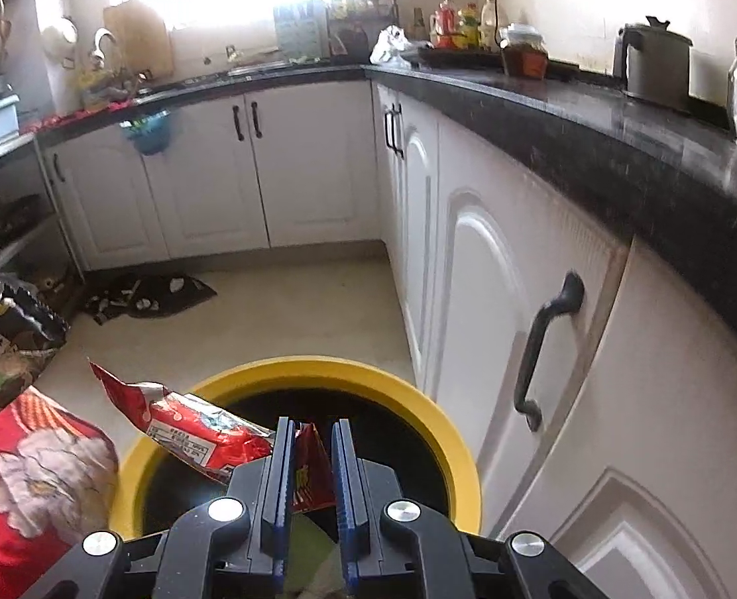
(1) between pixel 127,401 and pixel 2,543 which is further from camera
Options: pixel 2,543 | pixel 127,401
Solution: pixel 2,543
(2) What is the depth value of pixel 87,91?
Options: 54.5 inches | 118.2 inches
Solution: 54.5 inches
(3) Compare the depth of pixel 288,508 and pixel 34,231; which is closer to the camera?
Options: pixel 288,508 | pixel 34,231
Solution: pixel 288,508
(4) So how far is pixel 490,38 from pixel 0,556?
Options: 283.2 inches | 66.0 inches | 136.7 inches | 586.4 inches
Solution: 66.0 inches
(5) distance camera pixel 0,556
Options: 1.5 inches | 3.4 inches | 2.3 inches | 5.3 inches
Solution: 5.3 inches
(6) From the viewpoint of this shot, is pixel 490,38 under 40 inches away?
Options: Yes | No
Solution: No
